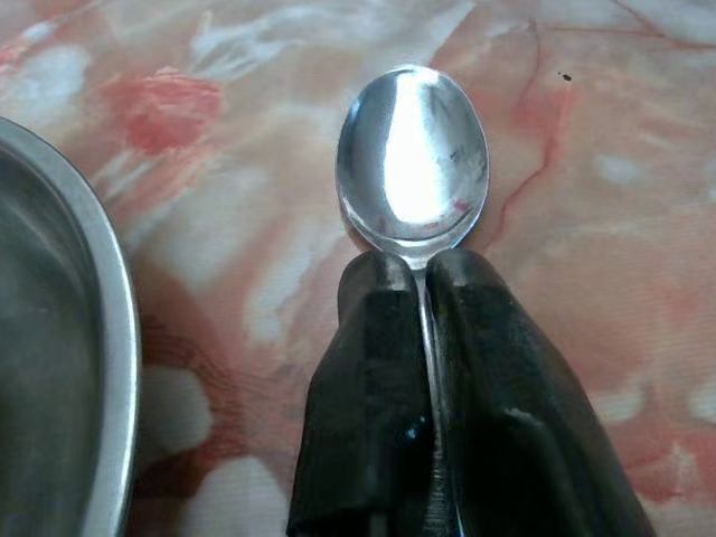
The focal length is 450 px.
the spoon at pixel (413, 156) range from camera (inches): 5.0
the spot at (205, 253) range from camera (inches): 4.9
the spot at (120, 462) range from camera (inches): 2.6
